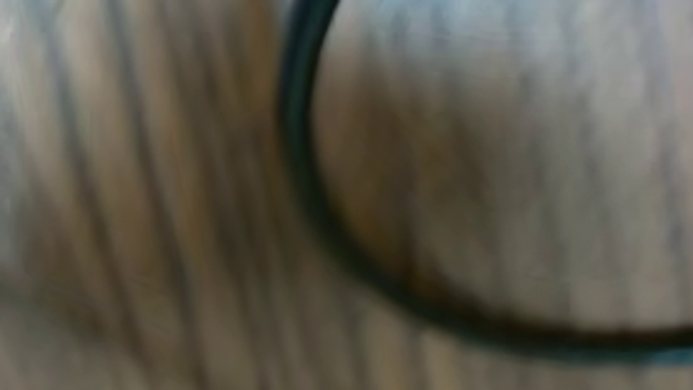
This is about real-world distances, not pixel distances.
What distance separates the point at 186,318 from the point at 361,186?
0.03m

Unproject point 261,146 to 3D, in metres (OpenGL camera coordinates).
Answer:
(-0.012, 0.007, -0.117)

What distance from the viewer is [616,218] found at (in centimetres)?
13.1

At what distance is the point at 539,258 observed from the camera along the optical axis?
131mm

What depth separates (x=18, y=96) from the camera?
10.8 cm

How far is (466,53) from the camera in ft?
0.38

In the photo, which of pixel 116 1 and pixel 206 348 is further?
pixel 206 348

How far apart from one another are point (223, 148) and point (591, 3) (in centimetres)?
5.2

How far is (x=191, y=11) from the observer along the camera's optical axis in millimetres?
108

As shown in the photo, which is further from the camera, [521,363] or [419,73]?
[521,363]

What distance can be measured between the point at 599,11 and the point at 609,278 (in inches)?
1.64

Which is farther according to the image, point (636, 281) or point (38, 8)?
point (636, 281)

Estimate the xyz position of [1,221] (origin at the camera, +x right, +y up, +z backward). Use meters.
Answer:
(-0.051, -0.004, -0.115)

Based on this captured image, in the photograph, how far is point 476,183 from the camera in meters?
0.12

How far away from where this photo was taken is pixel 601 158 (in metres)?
0.13

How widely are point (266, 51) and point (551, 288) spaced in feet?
0.19

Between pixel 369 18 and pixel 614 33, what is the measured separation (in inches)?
1.29

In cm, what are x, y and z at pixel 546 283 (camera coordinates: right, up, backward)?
(3.0, -1.4, -13.3)

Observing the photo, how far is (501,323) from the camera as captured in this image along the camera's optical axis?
0.443ft

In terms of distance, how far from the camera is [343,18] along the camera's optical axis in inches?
4.40

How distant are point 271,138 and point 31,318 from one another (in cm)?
4.8
